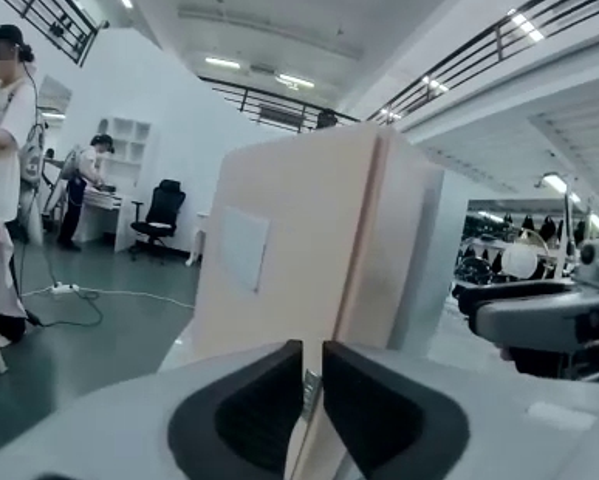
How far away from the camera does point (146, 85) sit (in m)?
2.874

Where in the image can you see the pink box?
[297,254]

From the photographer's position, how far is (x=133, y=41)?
2721mm

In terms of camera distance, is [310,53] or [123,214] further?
[310,53]

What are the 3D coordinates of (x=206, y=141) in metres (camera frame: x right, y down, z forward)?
(-1.421, -1.475, 3.255)

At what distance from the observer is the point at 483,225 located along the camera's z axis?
6.384 ft

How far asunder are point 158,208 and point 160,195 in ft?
0.596

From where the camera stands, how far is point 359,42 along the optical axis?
480.8 centimetres

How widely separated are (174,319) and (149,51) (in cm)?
412.6

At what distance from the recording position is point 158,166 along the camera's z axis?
3127 mm

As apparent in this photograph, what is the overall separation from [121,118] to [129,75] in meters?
0.805

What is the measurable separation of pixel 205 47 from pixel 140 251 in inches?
272.58

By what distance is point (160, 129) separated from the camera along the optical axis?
3.044 meters

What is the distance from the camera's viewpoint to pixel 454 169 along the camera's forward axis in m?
3.465

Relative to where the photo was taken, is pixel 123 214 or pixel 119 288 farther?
pixel 123 214

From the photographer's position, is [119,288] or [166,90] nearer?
[119,288]

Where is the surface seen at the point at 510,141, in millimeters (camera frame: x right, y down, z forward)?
(2759, -1259, 2253)

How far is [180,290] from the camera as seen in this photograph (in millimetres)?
2279
